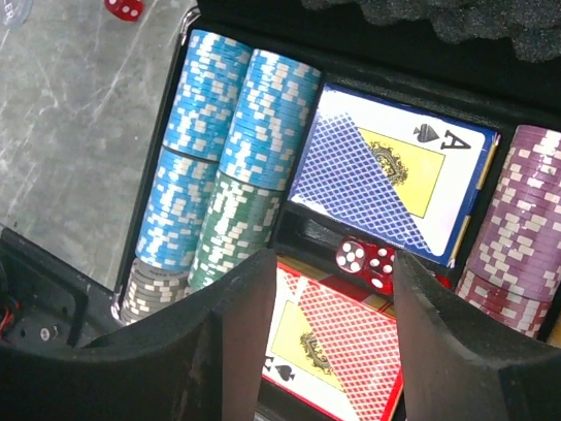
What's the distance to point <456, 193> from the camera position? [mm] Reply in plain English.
195 millimetres.
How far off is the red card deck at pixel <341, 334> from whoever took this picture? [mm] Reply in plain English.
The depth is 228 millimetres.
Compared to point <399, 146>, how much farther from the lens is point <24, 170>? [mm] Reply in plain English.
Roughly 207 millimetres.
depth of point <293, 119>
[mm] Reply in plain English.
The depth is 235 millimetres.
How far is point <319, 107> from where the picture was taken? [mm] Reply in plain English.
231 millimetres.
